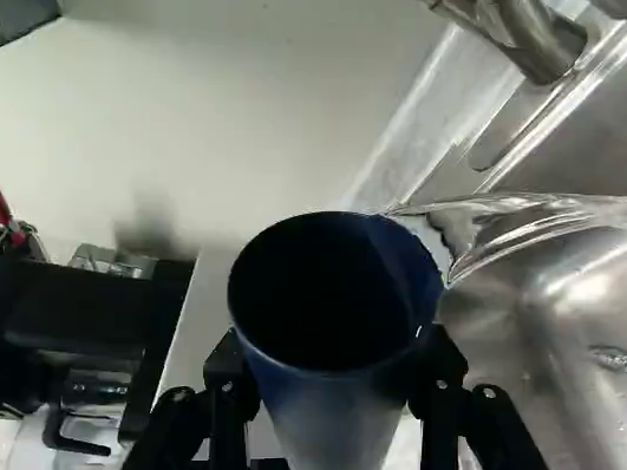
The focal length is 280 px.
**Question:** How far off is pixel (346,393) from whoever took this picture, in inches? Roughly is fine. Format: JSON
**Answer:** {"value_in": 3}

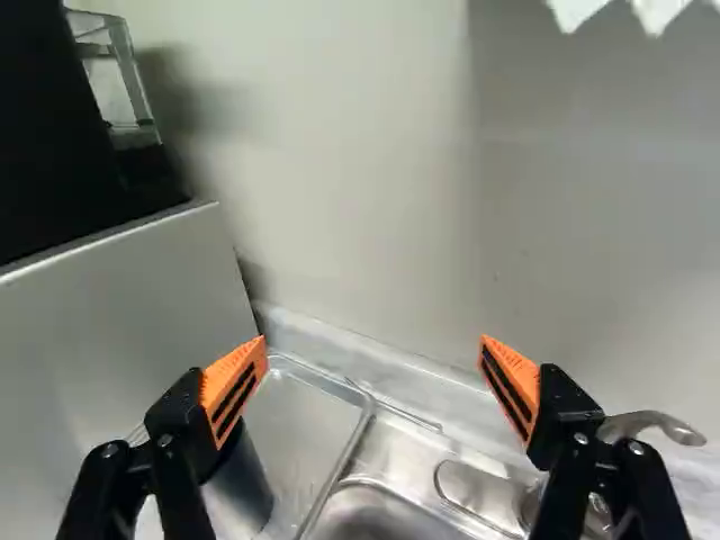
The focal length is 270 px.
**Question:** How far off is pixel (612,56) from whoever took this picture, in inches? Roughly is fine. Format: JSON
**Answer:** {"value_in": 8}

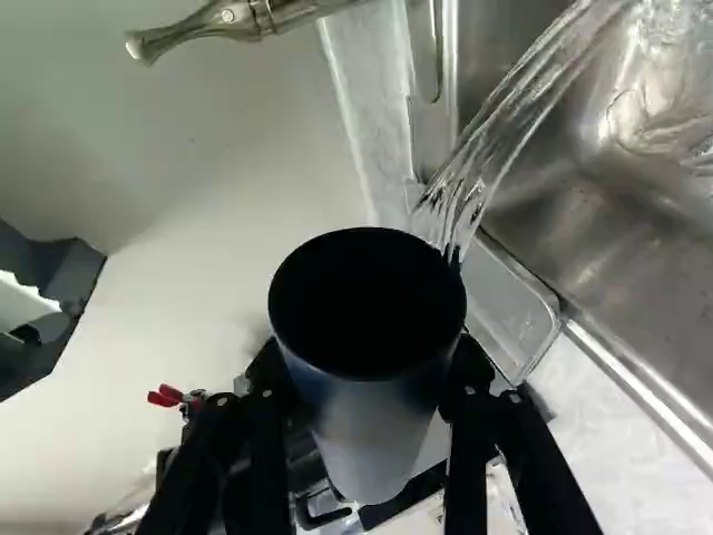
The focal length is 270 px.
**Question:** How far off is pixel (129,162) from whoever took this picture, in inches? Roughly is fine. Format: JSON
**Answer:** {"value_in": 14}

